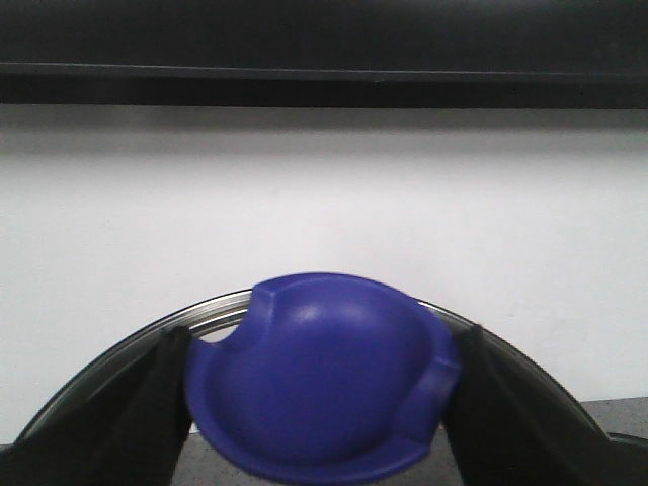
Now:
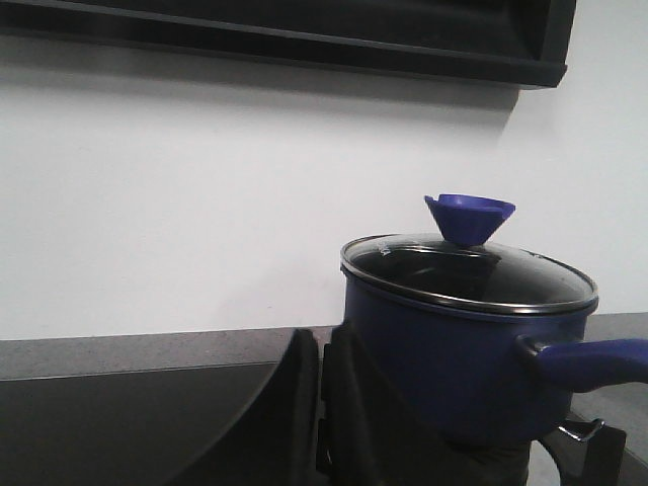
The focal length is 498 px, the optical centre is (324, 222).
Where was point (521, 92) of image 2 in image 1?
out of view
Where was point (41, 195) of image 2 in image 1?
[60, 284]
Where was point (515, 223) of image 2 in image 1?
out of view
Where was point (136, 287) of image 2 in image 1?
hidden
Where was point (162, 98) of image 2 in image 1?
[201, 155]
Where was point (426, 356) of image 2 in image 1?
out of view
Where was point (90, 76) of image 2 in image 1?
[103, 134]
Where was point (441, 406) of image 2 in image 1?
out of view
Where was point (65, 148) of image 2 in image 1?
[82, 227]
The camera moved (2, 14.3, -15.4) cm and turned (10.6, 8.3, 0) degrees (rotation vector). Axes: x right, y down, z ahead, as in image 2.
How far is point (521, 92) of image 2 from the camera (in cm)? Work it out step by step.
Same point in image 1: out of view, so can't triangulate
Depth ≈ 62.3 cm
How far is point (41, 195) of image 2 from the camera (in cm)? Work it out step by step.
Same point in image 1: (60, 284)
Lens distortion: small
Corrected for the turn = (60, 284) rotated by (-10.6, -8.3, 0) degrees = (-56, 392)
Disparity in y = 392 − 195 = 197 px
Pixels from centre = 392 − 222 = 170 px
Depth = (focal length × move down − pixels from centre × move ahead) / disparity = (498 × 14.3 − 170 × (-15.4)) / 197 = (7121.4 − (-2618)) / 197 = 9739.4 / 197 = 49.4 cm
